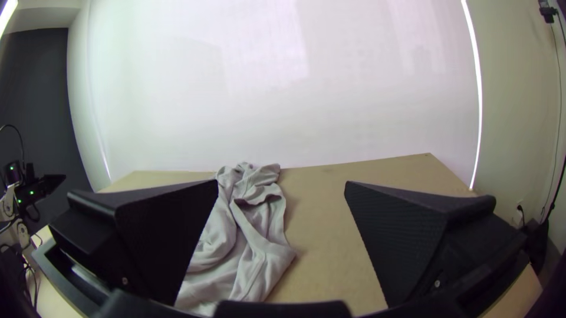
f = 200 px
Is the camera more than 30 cm away from pixel [232, 125]? Yes or no?
=> yes
How far does pixel [361, 225] lie from the point of view of this shot?
=> about 8.7 cm
I need the actual distance from pixel [361, 225] to pixel [267, 58], not the on-screen one.
=> about 54.4 cm
Depth reading at pixel [206, 56]?
=> about 59.1 cm
If I'm looking through this camera, how far away is pixel [387, 110]?
=> about 52.0 cm
Compare the depth of pixel [323, 55] and pixel [117, 143]. Which is farther?
=> pixel [117, 143]
What depth does the camera see pixel [267, 58] at?
=> about 55.5 cm
